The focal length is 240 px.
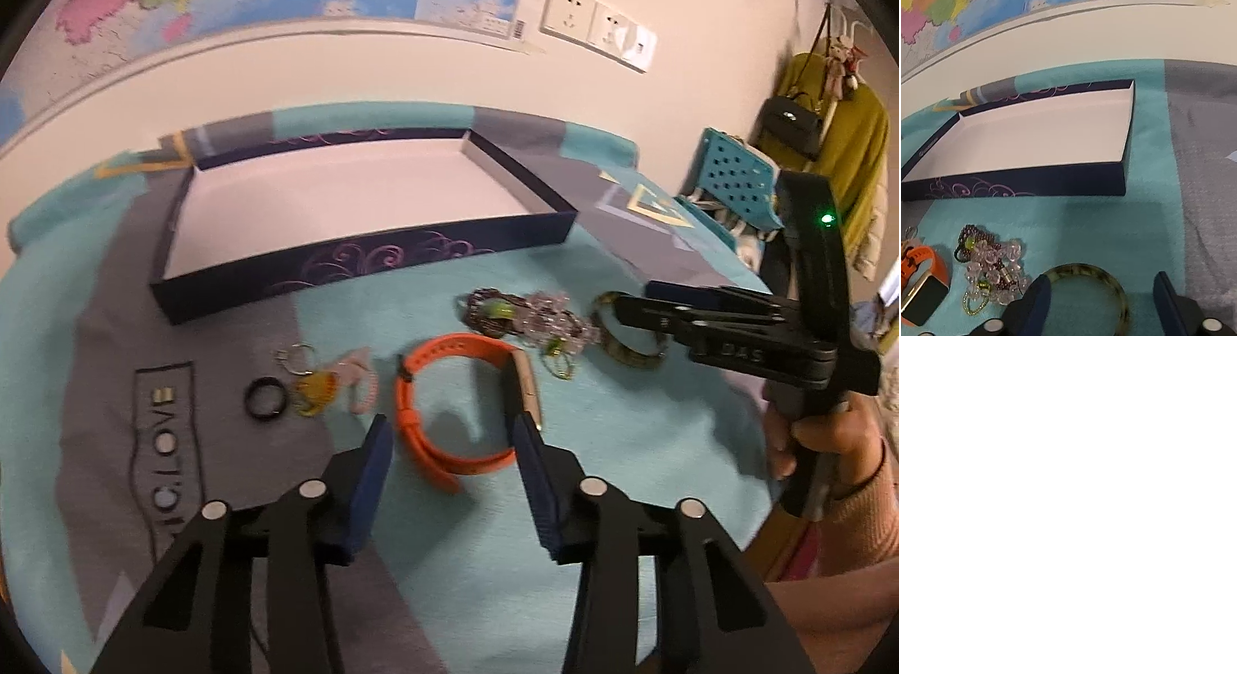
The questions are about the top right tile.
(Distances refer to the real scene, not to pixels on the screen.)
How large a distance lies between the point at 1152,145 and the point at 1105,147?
4.5 centimetres

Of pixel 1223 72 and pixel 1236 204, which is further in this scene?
pixel 1223 72

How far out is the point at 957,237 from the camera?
0.188 m

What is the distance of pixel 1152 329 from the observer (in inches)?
3.73

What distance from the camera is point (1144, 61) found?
34.1 cm

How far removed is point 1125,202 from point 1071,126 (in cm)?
14.2

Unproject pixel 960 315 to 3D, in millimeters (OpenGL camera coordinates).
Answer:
(-77, -93, -127)

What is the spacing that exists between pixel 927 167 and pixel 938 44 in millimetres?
303

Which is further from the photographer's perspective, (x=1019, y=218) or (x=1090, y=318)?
(x=1019, y=218)

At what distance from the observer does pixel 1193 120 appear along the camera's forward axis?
24.0cm

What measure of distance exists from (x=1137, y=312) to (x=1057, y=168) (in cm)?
11.0

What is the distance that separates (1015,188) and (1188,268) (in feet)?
0.481

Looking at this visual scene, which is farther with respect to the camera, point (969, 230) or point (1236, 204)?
point (969, 230)

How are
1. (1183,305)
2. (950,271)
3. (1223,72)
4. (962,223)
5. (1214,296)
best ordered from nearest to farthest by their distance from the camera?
(1183,305), (1214,296), (950,271), (962,223), (1223,72)

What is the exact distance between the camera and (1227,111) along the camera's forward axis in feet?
0.800

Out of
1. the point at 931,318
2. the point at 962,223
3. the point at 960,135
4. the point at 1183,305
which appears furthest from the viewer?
the point at 960,135

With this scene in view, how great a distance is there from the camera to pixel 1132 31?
328 mm

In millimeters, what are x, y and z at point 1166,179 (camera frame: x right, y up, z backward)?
(77, -8, -180)

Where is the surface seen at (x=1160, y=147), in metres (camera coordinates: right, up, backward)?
(0.085, 0.022, -0.217)

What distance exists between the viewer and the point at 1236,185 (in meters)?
0.155

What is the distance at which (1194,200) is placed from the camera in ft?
0.511

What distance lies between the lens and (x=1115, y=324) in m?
0.103

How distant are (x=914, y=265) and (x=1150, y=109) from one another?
0.991ft
